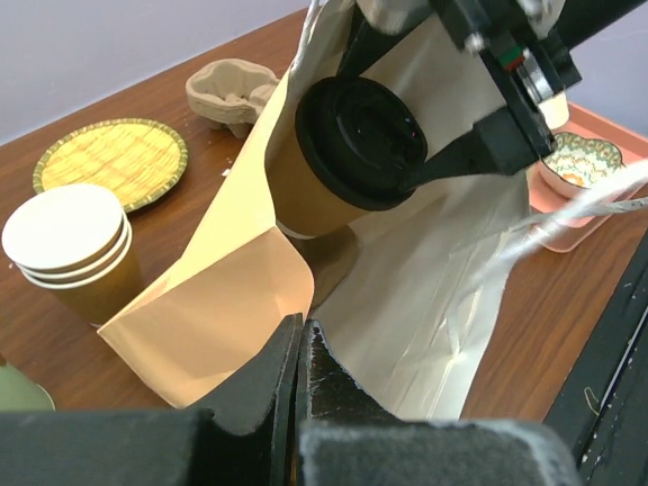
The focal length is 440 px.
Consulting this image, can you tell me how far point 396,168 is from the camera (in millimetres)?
251

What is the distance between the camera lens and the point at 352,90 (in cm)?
25.4

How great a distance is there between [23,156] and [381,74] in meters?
0.52

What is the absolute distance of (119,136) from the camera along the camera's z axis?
580 mm

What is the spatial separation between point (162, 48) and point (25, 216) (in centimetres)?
45.7

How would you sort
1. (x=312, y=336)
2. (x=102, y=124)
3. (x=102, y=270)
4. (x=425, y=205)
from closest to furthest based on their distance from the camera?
(x=312, y=336) < (x=425, y=205) < (x=102, y=270) < (x=102, y=124)

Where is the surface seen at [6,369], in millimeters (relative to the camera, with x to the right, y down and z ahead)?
(-231, 92, 314)

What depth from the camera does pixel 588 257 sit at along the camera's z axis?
485 millimetres

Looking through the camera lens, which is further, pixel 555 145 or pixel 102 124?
pixel 102 124

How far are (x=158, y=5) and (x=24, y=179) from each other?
1.066ft

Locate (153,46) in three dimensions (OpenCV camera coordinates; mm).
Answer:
(-266, -306, 689)

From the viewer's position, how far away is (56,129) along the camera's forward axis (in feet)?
2.00

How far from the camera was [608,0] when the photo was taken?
0.496 feet

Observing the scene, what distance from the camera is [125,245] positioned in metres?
0.36

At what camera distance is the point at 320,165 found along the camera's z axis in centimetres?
24.4

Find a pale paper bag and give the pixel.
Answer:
[434, 285]

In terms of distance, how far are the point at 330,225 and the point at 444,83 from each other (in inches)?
4.35

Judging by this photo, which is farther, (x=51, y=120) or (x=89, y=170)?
(x=51, y=120)

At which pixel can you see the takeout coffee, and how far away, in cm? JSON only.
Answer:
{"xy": [349, 151], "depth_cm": 23.8}
